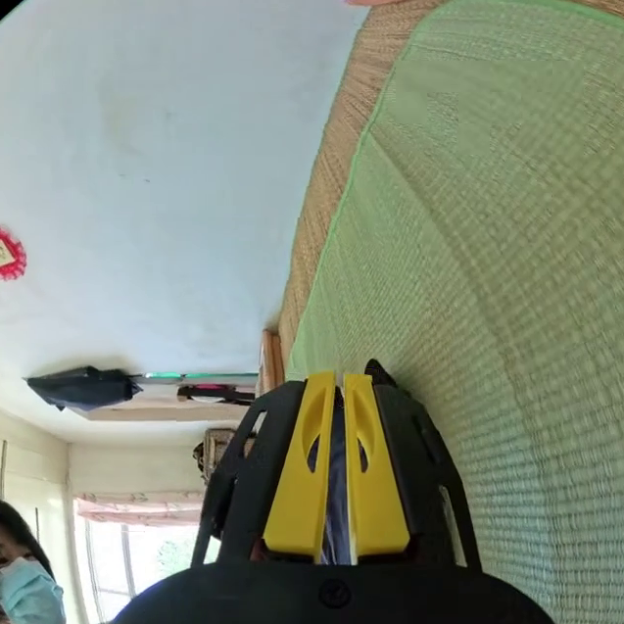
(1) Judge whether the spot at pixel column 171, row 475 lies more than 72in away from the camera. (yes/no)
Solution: yes
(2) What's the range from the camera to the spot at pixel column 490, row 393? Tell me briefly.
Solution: The camera is 5.4in from the spot at pixel column 490, row 393.
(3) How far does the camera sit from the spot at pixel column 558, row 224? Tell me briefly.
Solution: About 4.1in.
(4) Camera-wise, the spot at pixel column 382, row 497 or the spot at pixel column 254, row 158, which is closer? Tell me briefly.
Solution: The spot at pixel column 382, row 497 is closer to the camera.
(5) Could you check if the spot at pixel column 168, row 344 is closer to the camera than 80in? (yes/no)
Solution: yes
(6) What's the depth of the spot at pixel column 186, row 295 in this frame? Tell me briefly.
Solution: Close to 37.6in.
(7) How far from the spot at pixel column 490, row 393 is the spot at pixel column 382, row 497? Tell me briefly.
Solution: Around 4.7in, point to point.
